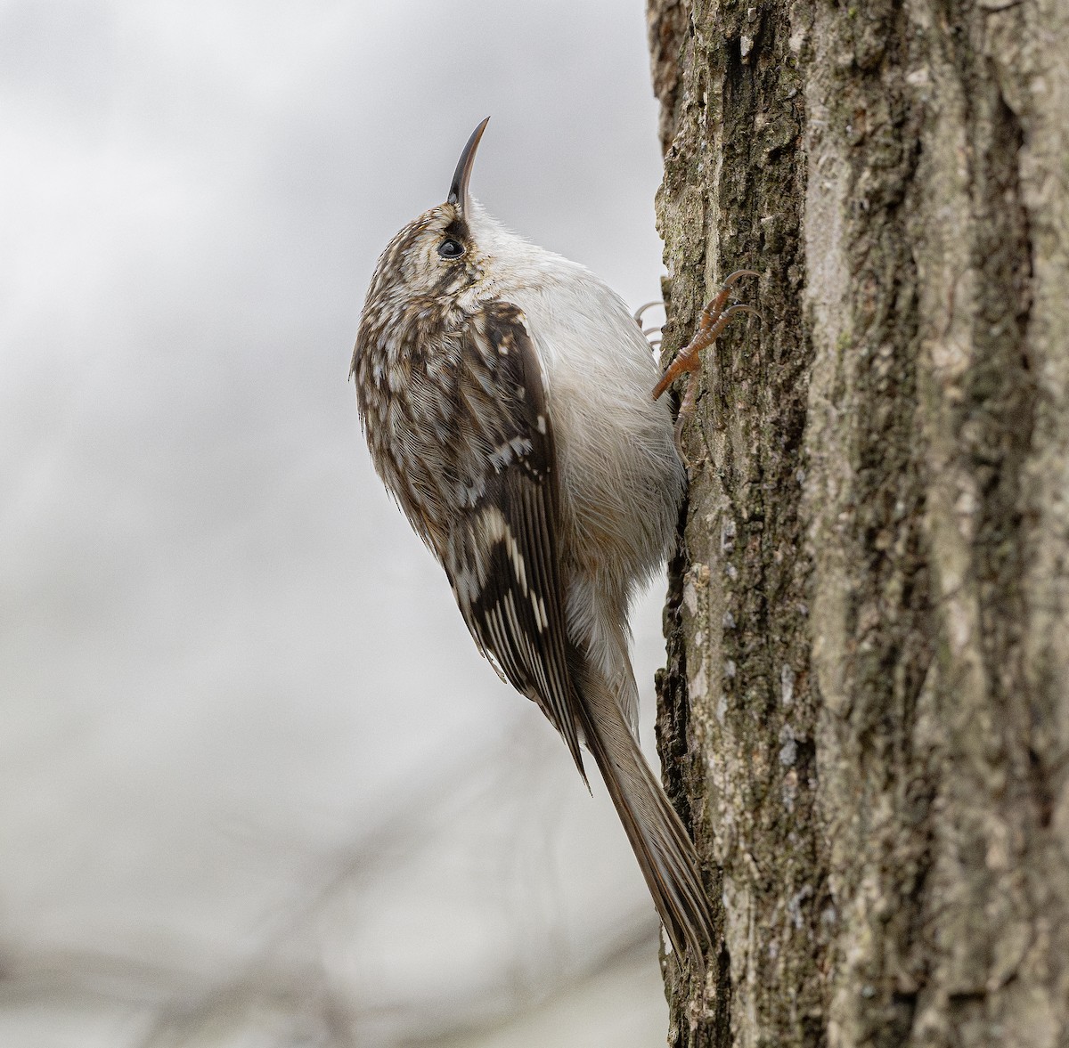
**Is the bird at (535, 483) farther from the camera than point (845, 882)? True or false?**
true

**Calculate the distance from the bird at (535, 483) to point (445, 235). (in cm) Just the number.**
5.3

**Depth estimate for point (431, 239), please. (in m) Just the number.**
0.255

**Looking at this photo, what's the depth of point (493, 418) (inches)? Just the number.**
8.9

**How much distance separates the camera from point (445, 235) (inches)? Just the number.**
10.0

